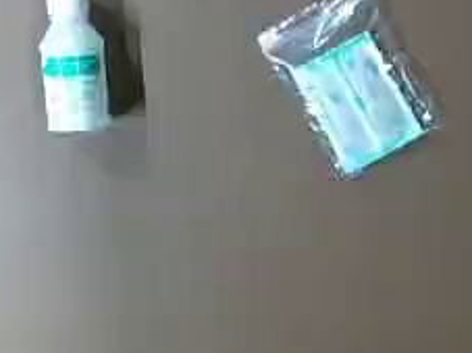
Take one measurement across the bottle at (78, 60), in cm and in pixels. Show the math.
Real size ~ 4.3 cm
Edges: (41, 64), (103, 59)
Apparent size = sqrt((103 - 41)**2 + (64 - 59)**2) = 62 px
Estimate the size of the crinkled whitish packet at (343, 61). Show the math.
Real size ~ 12.5 cm
Edges: (312, 6), (394, 150)
Apparent size = sqrt((394 - 312)**2 + (150 - 6)**2) = 166 px
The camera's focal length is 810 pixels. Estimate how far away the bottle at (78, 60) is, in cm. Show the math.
Depth = focal length * real size / apparent size = 810 * 4.3 / 62 = 56.2 cm
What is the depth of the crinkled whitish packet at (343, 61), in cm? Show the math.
Depth = focal length * real size / apparent size = 810 * 12.5 / 166 = 61.0 cm
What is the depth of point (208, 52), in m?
0.604
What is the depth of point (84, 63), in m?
0.569
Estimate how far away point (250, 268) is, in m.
0.630
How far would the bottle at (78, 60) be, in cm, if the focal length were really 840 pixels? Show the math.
Depth = focal length * real size / apparent size = 840 * 4.3 / 62 = 58.3 cm
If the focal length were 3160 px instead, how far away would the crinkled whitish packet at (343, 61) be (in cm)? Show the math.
Depth = focal length * real size / apparent size = 3160 * 12.5 / 166 = 238.0 cm
